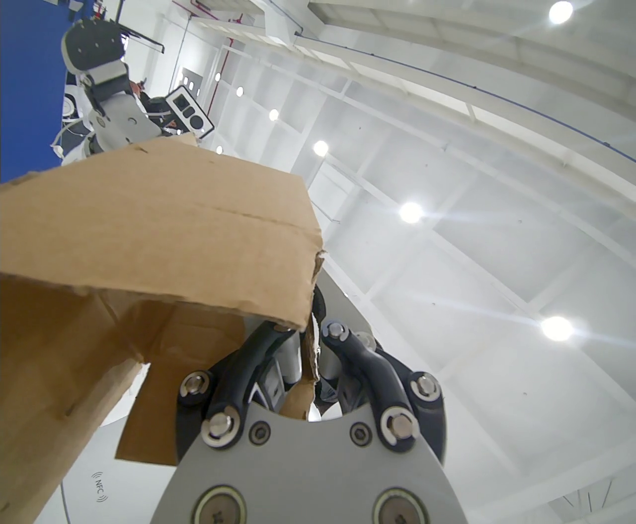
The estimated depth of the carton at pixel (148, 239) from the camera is 0.07 m.
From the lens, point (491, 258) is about 4.53 m away.
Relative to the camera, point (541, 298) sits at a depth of 4.05 m.
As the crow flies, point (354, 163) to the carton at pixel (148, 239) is 6.88 m.
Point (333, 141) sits 6.56 m from the camera.
